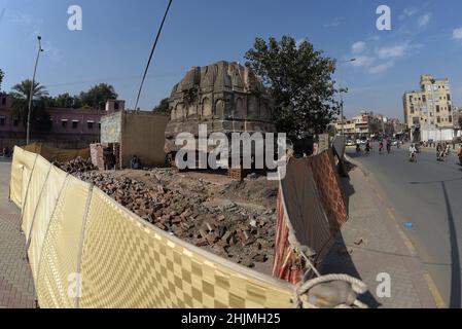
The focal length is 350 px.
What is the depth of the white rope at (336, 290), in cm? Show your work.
Edges: (295, 290), (367, 290)
Actual size ≈ 38.3 cm
Size in pixels = 367 - 295 = 72 px
Distance from the camera = focal length * actual size / size in pixels = 350 * 38.3 / 72 = 186.2 cm
